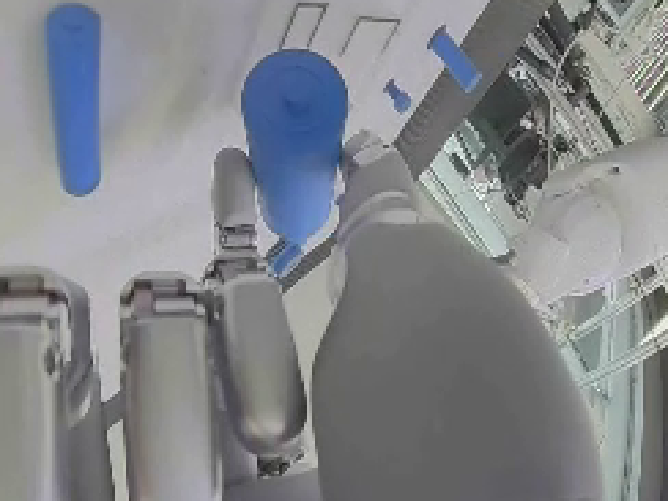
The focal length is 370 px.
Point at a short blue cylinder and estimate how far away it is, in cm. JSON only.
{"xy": [69, 28], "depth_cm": 7.4}
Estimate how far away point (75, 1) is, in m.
0.08
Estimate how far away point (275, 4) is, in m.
0.14
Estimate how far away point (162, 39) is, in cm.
11.1
